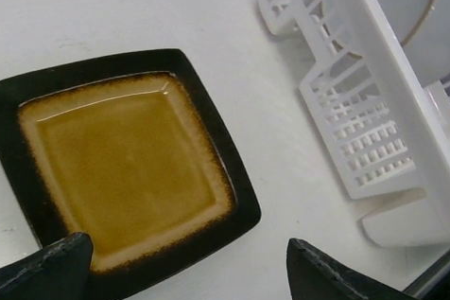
The lateral shift required before the jaws line up with the dark plate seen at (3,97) is 6 inches left.
The forward offset of the dark plate from the gripper's fingertips along the tool axis is 6 inches.
